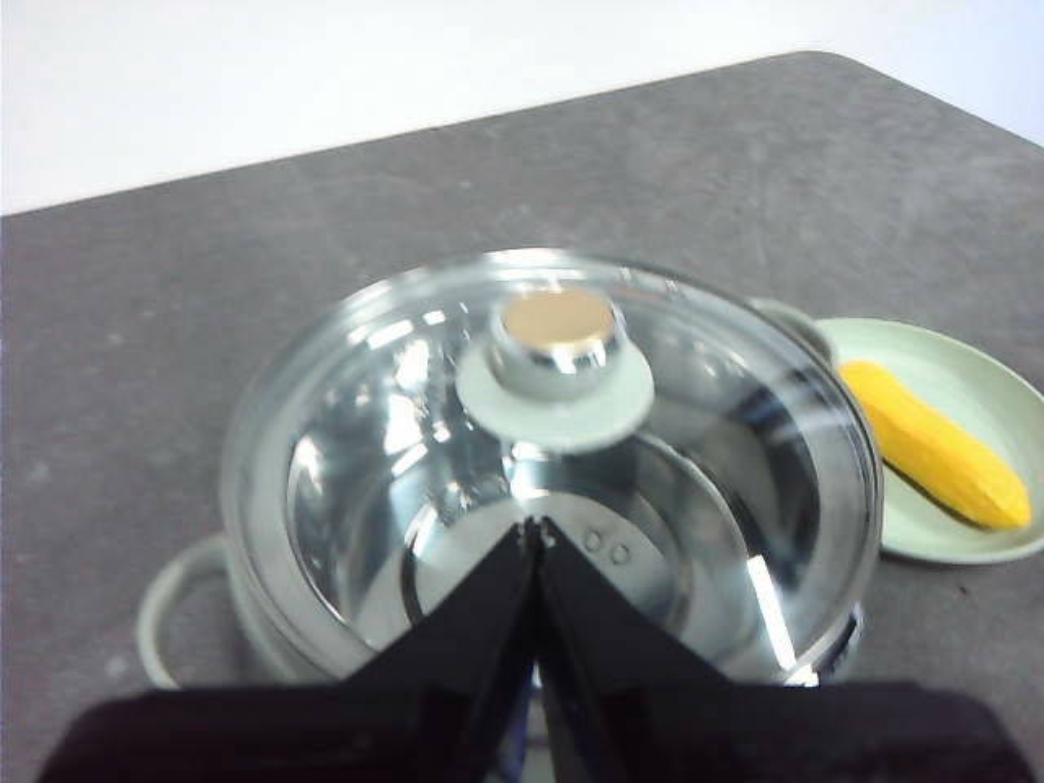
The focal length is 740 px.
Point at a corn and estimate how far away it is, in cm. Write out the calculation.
Position in the image: (933, 446)
Edge pixels: (907, 479), (952, 421)
Apparent size = sqrt((952 - 907)^2 + (479 - 421)^2) = 73 px
Real size: about 4.2 cm
Depth = focal length * real size / apparent size = 740 * 4.2 / 73 = 42.6 cm
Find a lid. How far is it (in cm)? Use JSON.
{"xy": [555, 410], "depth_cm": 24.7}
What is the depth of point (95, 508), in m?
0.429
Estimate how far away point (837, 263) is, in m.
0.616
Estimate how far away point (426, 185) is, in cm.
71.1
